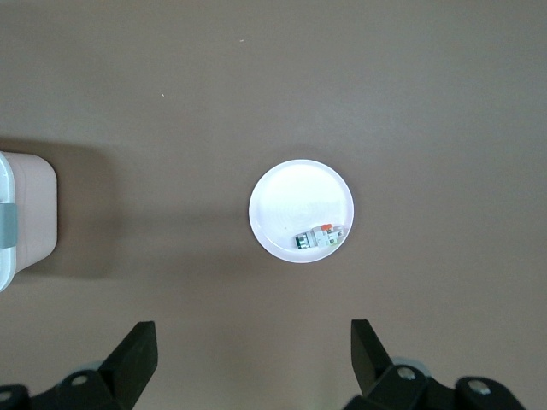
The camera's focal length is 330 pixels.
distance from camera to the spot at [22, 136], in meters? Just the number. 0.603
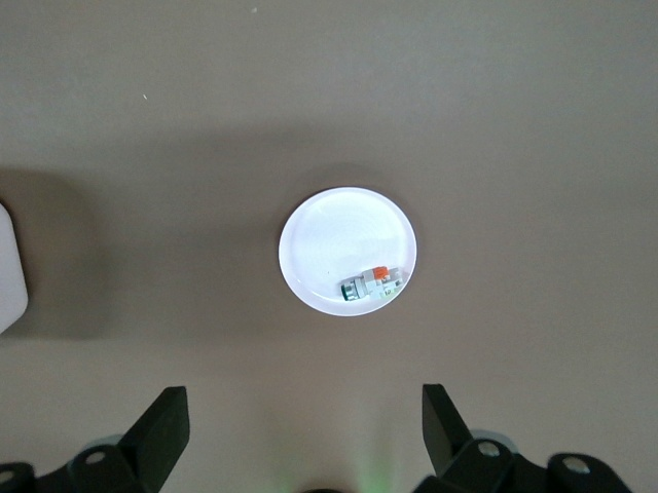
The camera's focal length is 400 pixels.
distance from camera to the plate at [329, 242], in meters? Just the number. 0.544
